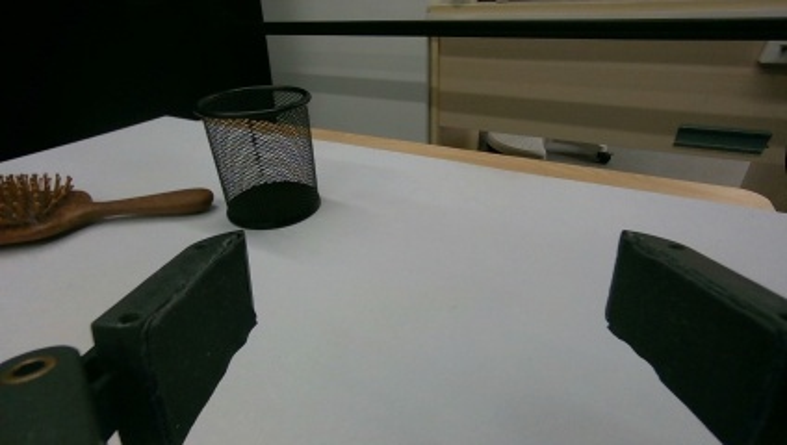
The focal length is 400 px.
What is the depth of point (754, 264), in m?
0.266
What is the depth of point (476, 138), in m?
1.983
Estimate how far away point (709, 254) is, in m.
0.278
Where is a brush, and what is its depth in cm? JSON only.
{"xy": [91, 210], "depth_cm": 34.3}
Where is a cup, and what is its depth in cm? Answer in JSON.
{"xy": [260, 158], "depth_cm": 30.4}
